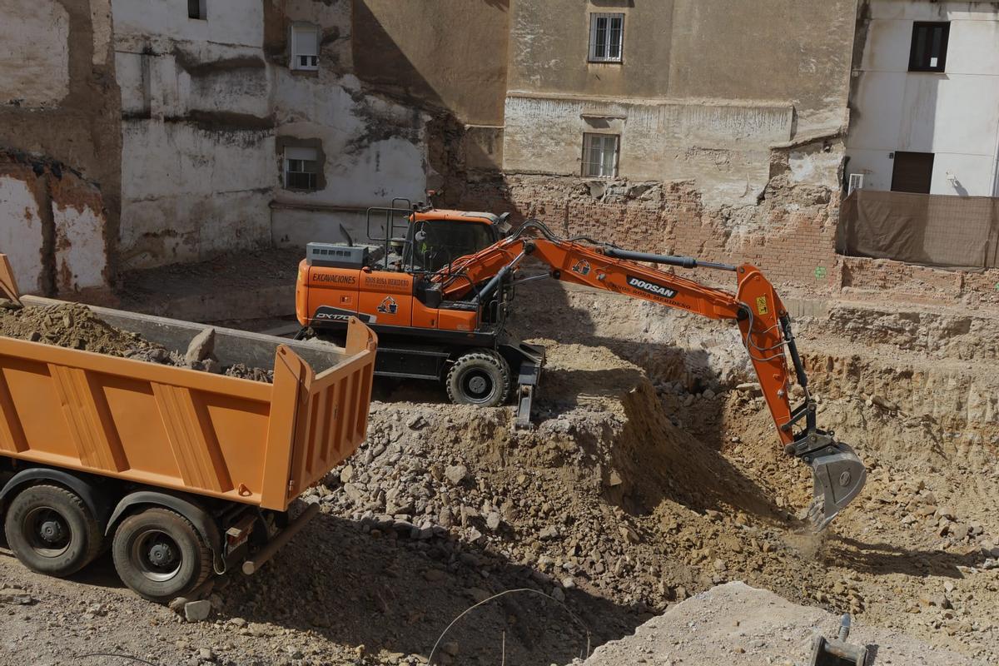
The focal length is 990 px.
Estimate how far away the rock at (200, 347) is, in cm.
880.5
